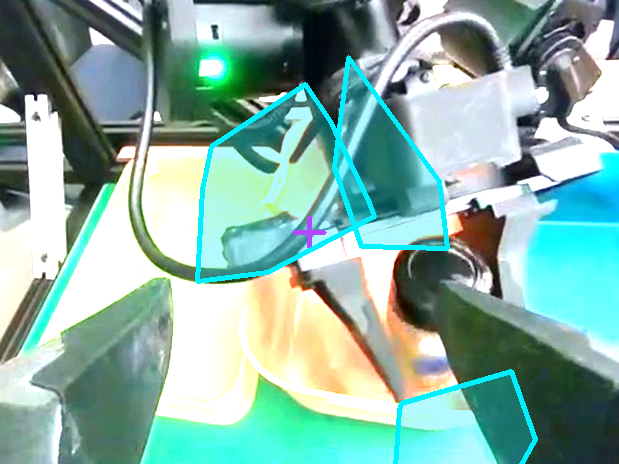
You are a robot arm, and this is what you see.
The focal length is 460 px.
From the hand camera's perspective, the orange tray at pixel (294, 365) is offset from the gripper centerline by 141 mm down.
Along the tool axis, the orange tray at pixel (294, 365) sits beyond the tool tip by 155 mm.
